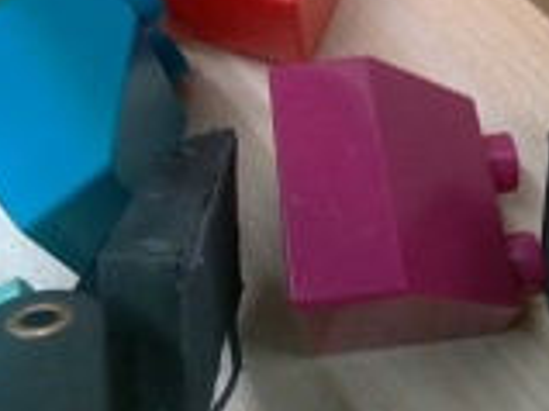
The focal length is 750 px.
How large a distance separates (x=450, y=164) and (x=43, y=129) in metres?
0.051

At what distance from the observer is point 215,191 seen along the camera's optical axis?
8.0 cm

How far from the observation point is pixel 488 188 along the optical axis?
0.312 feet

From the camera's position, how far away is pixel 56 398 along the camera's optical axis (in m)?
0.057

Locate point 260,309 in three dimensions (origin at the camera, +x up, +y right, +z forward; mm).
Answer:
(-15, -2, 116)

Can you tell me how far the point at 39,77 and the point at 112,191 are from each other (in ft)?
0.060

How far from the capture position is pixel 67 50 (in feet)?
0.328

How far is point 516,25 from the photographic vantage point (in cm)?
12.8

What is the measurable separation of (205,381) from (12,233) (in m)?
0.064

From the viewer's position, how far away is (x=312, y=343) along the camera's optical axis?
104mm

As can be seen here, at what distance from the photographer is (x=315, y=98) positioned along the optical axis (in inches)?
3.44

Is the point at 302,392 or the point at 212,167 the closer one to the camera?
the point at 212,167

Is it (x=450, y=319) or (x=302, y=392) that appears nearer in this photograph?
(x=450, y=319)

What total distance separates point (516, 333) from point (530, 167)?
0.027m

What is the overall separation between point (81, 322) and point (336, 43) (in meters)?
0.082

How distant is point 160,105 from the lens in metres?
0.100

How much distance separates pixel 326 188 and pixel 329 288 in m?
0.011

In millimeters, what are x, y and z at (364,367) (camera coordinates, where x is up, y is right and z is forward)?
(-23, 13, 111)

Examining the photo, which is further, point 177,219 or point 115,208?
point 115,208

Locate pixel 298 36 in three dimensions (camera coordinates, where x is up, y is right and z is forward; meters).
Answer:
(0.027, 0.004, 0.118)

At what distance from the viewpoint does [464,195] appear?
91mm
